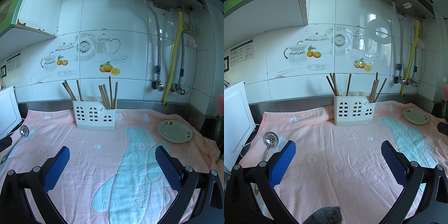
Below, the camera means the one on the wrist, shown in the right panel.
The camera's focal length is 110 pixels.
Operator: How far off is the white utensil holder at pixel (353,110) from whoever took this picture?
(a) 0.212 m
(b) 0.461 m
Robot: b
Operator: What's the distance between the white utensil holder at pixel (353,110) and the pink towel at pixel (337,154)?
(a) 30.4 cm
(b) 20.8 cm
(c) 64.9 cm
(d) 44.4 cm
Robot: b
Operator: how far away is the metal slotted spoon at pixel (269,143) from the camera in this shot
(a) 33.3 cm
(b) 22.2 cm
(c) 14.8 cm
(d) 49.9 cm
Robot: a
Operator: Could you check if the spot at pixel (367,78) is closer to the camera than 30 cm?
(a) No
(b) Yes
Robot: a
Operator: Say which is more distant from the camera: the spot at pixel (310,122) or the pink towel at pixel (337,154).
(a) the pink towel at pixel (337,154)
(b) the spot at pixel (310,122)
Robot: b
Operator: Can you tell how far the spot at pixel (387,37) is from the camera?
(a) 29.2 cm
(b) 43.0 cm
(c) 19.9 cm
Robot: b
